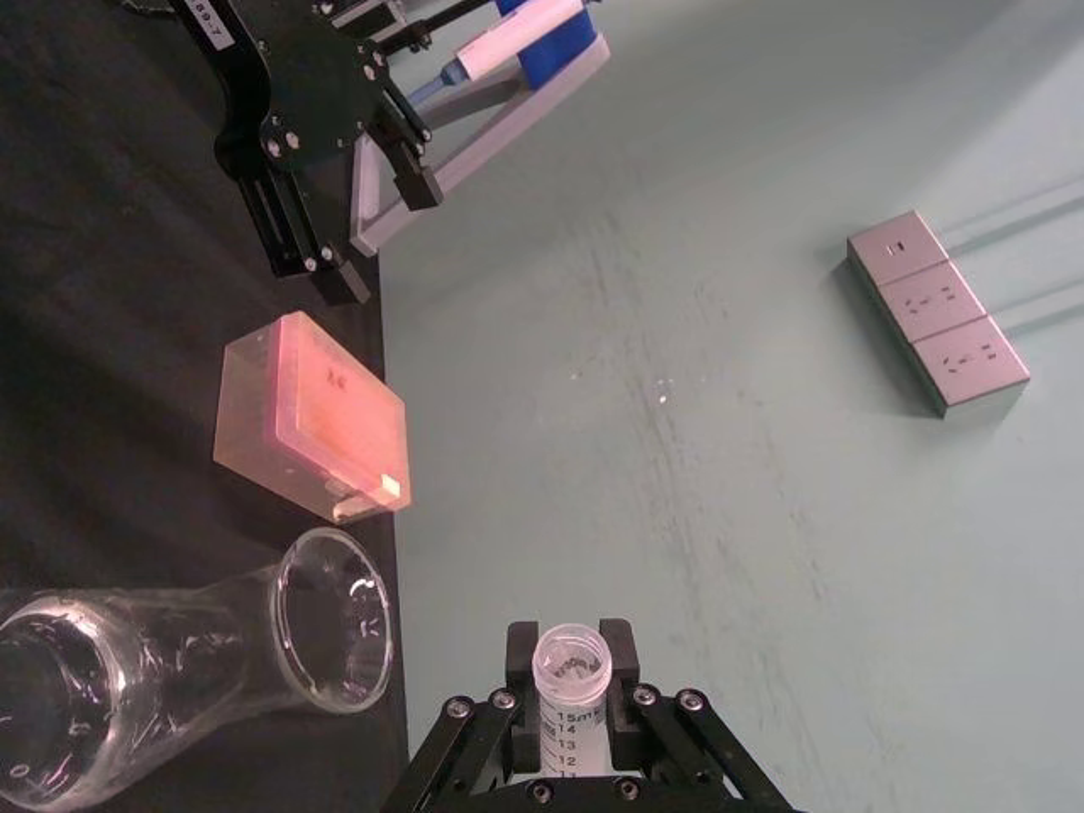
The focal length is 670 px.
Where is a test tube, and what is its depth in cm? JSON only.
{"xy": [573, 661], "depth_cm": 14.5}
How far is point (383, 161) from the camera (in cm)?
68.6
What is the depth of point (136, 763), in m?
0.18
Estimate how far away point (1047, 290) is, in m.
0.76
